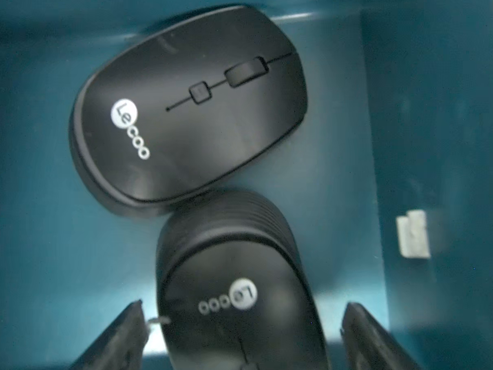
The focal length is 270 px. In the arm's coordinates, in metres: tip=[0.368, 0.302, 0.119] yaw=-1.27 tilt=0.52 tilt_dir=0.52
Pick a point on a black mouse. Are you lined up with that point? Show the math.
Black mouse: pixel (200, 96)
Where the gripper would land: (251, 318)
Gap right in the image ≈ -0.020 m
Gap up in the image ≈ 0.073 m
Image right, in the arm's axes = (cos(yaw), sin(yaw)) = (cos(-1.27), sin(-1.27)) = (0.296, -0.955)
Image up, in the arm's axes = (-sin(yaw), cos(yaw)) = (0.955, 0.296)
Move = gap right · image right + gap up · image up = -0.020 · (0.296, -0.955) + 0.073 · (0.955, 0.296) = (0.064, 0.041) m
New position = tip + move = (0.368, 0.302) + (0.064, 0.041) = (0.432, 0.343) m
Length of the move = √(0.064² + 0.041²) = 0.076 m
Lined up (within 0.02 m)? 0.076 ≥ 0.02, so no
